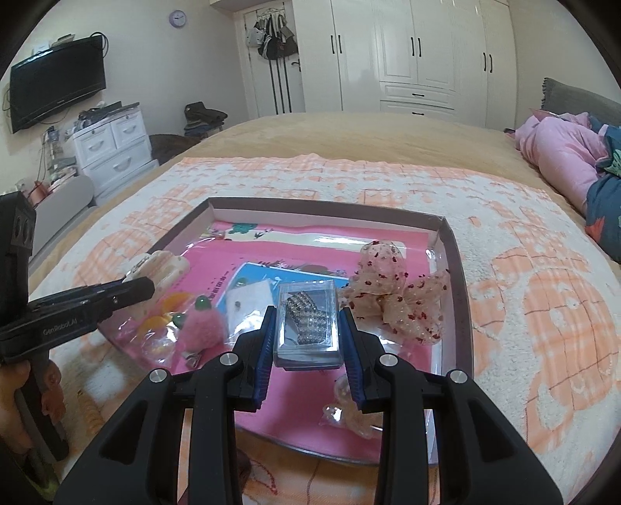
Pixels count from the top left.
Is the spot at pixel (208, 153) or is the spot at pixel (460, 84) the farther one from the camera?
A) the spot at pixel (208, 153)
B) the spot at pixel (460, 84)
B) the spot at pixel (460, 84)
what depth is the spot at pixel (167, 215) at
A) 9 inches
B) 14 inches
B) 14 inches
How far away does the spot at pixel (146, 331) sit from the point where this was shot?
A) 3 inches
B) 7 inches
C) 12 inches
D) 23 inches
B) 7 inches
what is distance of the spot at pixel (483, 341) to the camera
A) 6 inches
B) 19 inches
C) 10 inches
A) 6 inches
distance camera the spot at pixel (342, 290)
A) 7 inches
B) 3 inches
A) 7 inches
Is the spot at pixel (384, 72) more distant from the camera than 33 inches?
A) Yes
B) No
A) Yes
